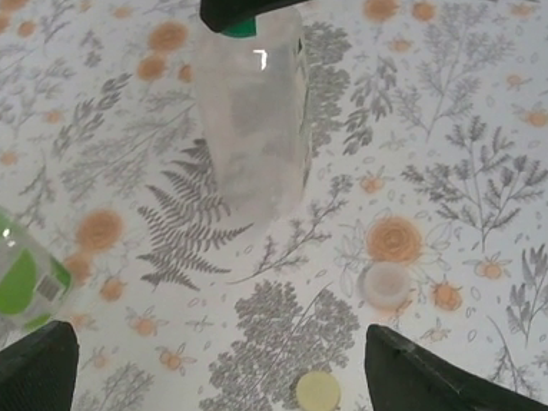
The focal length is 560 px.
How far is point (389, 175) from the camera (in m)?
0.443
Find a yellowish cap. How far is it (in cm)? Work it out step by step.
Pixel: (319, 387)
Opposite edges: (296, 393), (339, 393)
Size in pixels = 339 - 296 = 43 px
True size ≈ 2.8 cm
Depth = focal length * true size / size in pixels = 560 * 2.8 / 43 = 36.5 cm
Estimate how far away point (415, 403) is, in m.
0.107
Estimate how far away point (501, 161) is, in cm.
43.1
